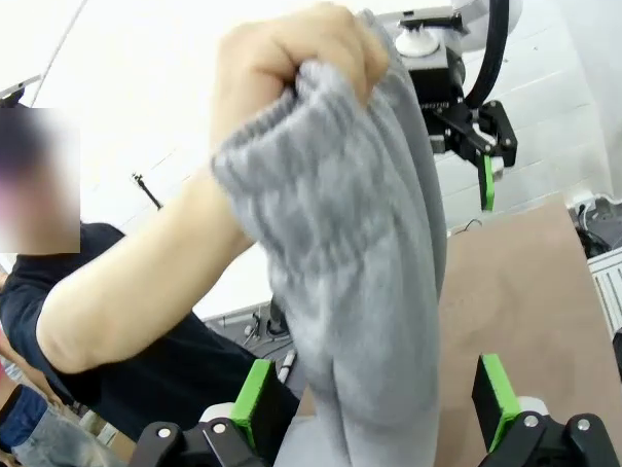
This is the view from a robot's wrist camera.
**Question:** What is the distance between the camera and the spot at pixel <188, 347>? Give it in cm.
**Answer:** 58.4 centimeters.

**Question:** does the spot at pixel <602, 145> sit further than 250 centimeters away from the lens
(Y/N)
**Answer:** N.

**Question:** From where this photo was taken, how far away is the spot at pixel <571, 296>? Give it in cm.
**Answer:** 49.4 centimeters.

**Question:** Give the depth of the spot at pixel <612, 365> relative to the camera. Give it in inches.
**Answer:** 14.3 inches.

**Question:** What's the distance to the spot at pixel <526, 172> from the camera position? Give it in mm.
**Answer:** 1406 millimeters.

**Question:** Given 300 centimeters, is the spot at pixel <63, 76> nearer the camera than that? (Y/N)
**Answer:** Y.

